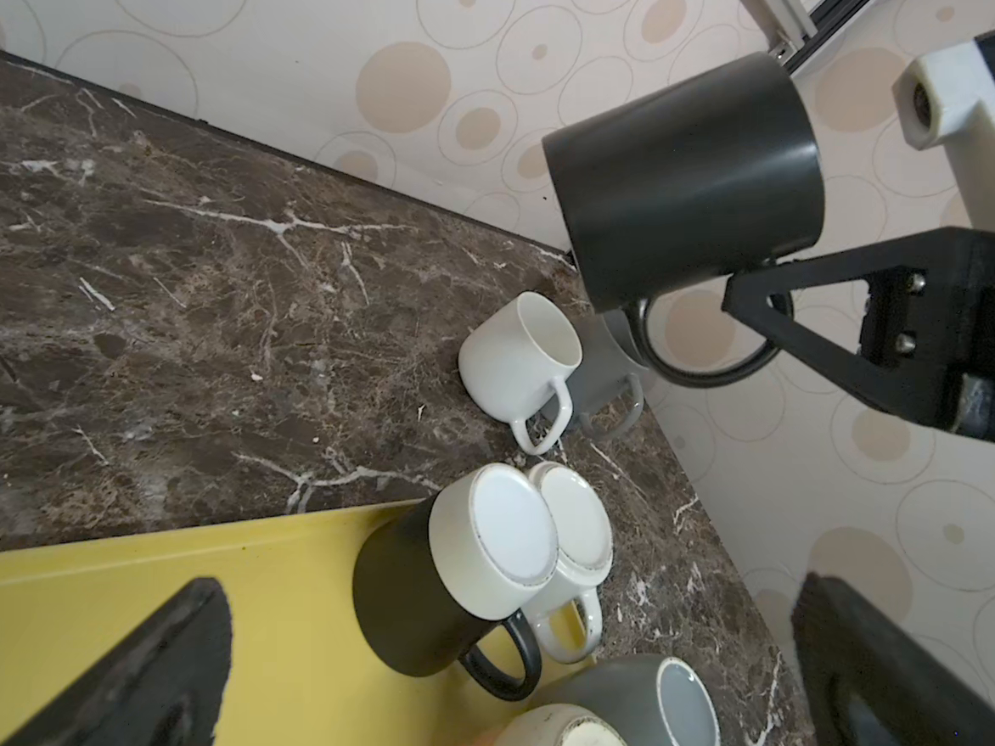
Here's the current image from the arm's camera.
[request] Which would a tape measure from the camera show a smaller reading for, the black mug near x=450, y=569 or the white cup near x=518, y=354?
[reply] the black mug
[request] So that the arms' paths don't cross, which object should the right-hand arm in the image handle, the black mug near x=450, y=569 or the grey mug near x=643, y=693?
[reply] the grey mug
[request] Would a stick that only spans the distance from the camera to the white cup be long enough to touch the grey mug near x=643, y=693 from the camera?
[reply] yes
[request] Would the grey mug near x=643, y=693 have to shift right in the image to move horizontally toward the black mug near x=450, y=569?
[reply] no
